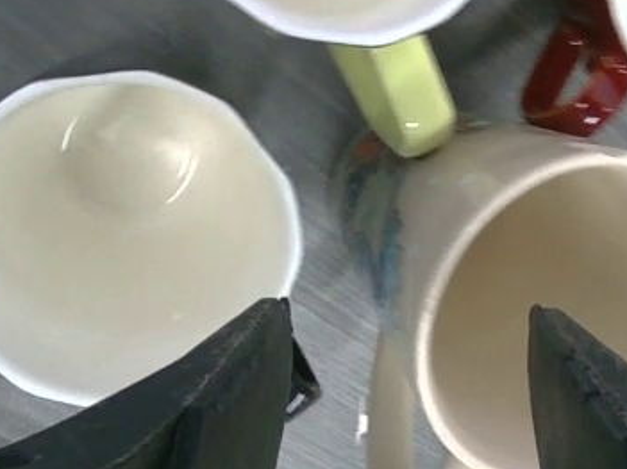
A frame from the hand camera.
Q: 50 cm: is the spot at column 390, row 170 farther than that from the camera? Return a boolean.
A: false
Q: Which has the larger depth value, the spot at column 440, row 389 or the spot at column 597, row 418? Answer in a sentence.
A: Looking at the spot at column 440, row 389 and the spot at column 597, row 418, the one further back is the spot at column 440, row 389.
Q: When you look at this photo, can you tell me which of the two, the spot at column 168, row 182 or the spot at column 486, row 198, is positioned farther away from the camera that took it? Answer in a sentence.
A: When the spot at column 168, row 182 and the spot at column 486, row 198 are compared by camera distance, the farther is the spot at column 168, row 182.
Q: Less than 20 cm from the camera: is that where the spot at column 175, row 236 is? Return a boolean.
A: false
Q: How far is the spot at column 261, row 136 from where the picture was taken? Answer in a sentence.
A: From the viewpoint of this photo, the spot at column 261, row 136 is 30.1 cm away.
